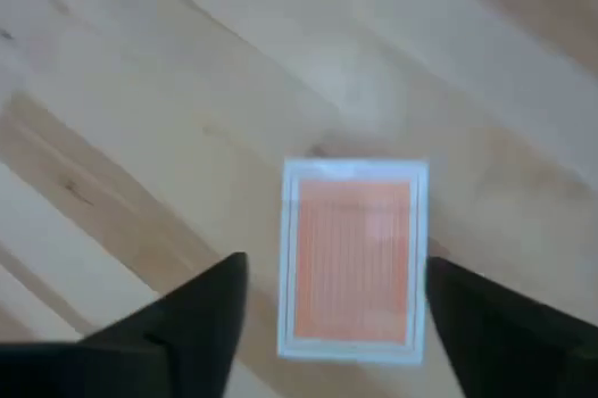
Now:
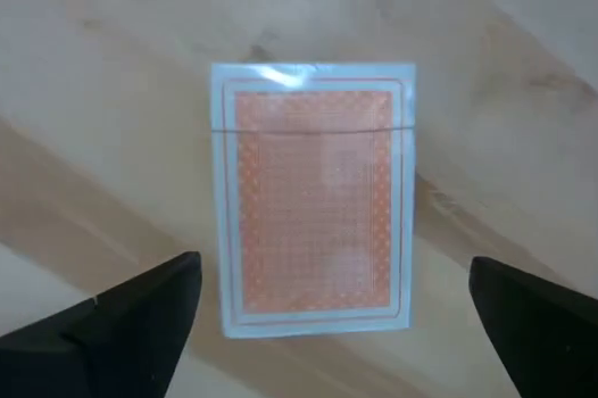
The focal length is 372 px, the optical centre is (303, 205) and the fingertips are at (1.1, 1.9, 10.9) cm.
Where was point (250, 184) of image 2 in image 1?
[305, 244]
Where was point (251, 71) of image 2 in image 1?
[312, 164]
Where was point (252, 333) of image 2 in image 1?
[300, 354]
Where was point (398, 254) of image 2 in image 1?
[413, 303]
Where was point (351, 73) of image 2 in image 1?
[381, 168]
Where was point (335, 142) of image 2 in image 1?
[368, 217]
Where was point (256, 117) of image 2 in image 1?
[313, 197]
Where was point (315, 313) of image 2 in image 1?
[348, 343]
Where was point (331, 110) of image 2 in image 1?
[366, 193]
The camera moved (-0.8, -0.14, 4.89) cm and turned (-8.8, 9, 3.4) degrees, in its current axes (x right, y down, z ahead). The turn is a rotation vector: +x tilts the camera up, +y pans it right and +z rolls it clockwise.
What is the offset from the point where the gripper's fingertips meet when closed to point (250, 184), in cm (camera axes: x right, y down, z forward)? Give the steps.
In image 1: (305, 244)
Lens distortion: small
Corrected for the turn = (305, 244) rotated by (8.8, -9, -3.4) degrees = (247, 188)
Disparity in y = 188 - 184 = 4 px, too small to triangulate
Estimated depth ≈ 12.0 cm
Right of the camera = (x - centre x) × depth / focal length = (250 - 303) × 12.0 / 372 = -1.7 cm
Down from the camera = (y - centre y) × depth / focal length = (184 - 205) × 12.0 / 372 = -0.7 cm
Offset = (right, down, depth) - fingertips = (-1.7, -0.7, 12.0) - (1.1, 1.9, 10.9) = (-2.8, -2.6, 1.1) cm
Is that point where the fingertips would close? no
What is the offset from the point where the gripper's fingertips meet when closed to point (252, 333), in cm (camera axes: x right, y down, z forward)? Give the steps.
In image 1: (300, 354)
Lens distortion: small
Corrected for the turn = (300, 354) rotated by (8.8, -9, -3.4) degrees = (249, 294)
Disparity in y = 294 - 333 = -39 px
Pixels from centre = 294 - 205 = 89 px
Depth = (focal length × move down - pixels from centre × move ahead) / disparity = (372 × (-0.14) - 89 × 4.89) / (-39) = (-52.08 - 435.21) / (-39) = -487.29 / (-39) = 12.5 cm
Right of the camera = (x - centre x) × depth / focal length = (252 - 303) × 12.5 / 372 = -1.7 cm
Down from the camera = (y - centre y) × depth / focal length = (333 - 205) × 12.5 / 372 = 4.3 cm
Offset = (right, down, depth) - fingertips = (-1.7, 4.3, 12.5) - (1.1, 1.9, 10.9) = (-2.8, 2.4, 1.6) cm
Is that point where the fingertips would close? no
